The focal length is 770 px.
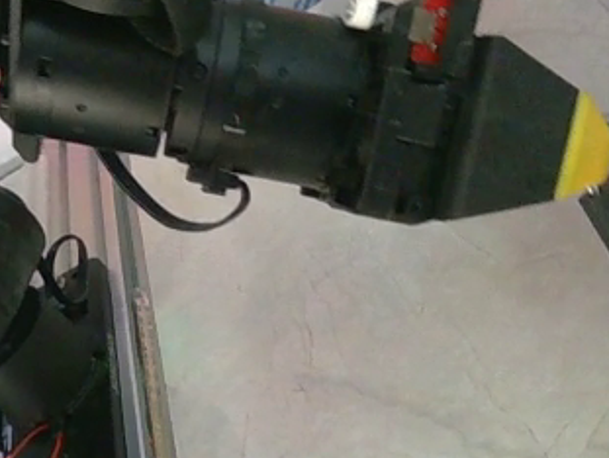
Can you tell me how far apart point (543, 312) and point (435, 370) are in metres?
0.051

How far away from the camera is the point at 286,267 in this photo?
43.2cm

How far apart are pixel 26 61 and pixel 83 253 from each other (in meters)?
0.269

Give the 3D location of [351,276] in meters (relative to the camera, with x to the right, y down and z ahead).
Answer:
(0.023, 0.025, 0.406)

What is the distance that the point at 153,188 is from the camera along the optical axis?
1.791ft

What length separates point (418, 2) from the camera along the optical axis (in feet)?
0.739

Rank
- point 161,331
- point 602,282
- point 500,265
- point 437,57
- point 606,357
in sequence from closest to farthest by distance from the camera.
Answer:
1. point 437,57
2. point 606,357
3. point 602,282
4. point 500,265
5. point 161,331

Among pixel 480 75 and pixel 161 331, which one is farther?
pixel 161 331

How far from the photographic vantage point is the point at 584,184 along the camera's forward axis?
273 millimetres

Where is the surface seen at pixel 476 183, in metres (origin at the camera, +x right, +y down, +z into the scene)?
(0.053, -0.014, 0.253)

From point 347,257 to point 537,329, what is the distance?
10.9cm

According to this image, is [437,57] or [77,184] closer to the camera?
[437,57]

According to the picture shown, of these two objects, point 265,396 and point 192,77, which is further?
point 265,396

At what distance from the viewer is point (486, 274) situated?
37.3 cm

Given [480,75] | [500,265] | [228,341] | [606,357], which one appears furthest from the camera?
[228,341]

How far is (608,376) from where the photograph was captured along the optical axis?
1.038 ft

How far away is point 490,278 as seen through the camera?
37.1cm

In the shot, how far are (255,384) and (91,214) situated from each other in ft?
0.784

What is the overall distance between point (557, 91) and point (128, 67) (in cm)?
13.3

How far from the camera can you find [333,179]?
0.250 metres

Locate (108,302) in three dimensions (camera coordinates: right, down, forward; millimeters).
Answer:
(-122, 46, 470)

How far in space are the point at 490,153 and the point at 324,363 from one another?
6.26 inches

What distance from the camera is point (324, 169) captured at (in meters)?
0.249
